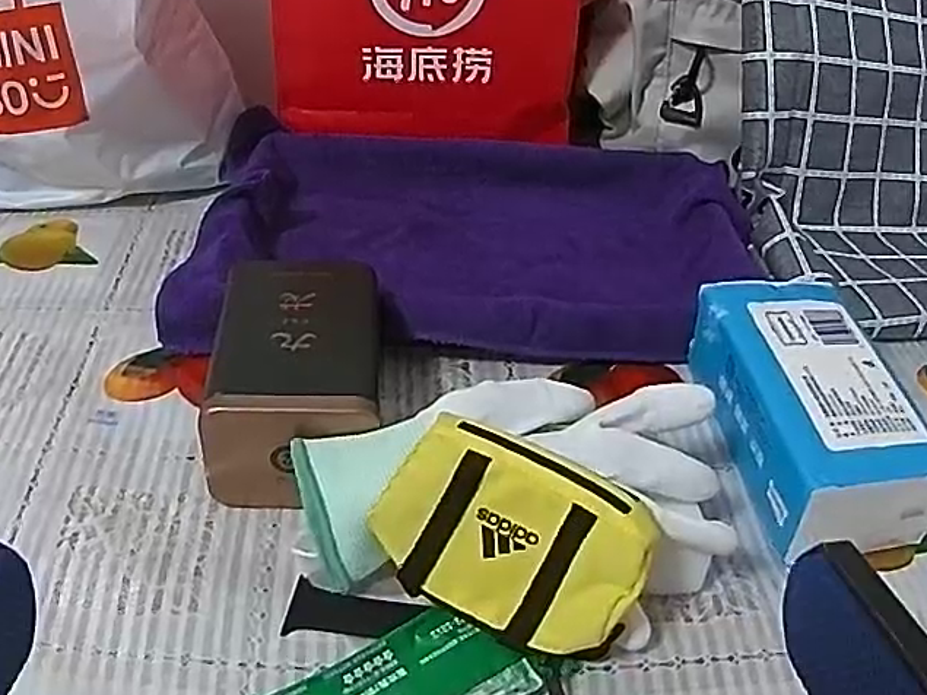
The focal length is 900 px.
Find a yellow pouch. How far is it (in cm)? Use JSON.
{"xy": [518, 539], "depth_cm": 34.0}
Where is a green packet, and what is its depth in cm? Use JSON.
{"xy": [454, 670], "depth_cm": 33.1}
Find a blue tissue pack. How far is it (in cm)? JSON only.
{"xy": [835, 453], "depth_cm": 37.5}
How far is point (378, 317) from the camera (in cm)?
45.5
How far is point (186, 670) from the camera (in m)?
0.337
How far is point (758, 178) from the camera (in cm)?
61.4
